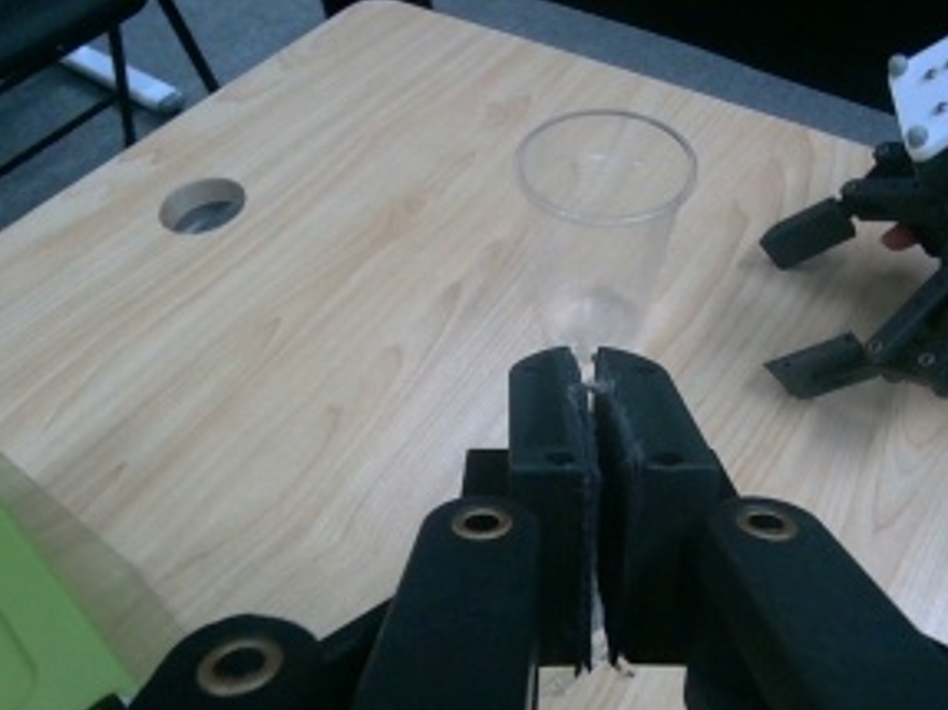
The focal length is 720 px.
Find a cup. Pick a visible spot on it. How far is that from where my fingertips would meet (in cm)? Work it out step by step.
Where the fingertips would meet: at (576, 434), depth ≈ 11.4 cm
Cup: at (606, 163), depth ≈ 30.9 cm
Forward = object depth - fingertip depth = 30.9 - 11.4 = 19.5 cm
Right of the fingertips ≈ 2.9 cm
Down from the fingertips ≈ -10.4 cm
Straight-line distance = √(forward² + right² + down²) = √(19.5² + 2.9² + (-10.4)²) = 22.3 cm
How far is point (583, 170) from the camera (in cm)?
31.1
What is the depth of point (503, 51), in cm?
50.8
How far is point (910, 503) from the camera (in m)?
0.29
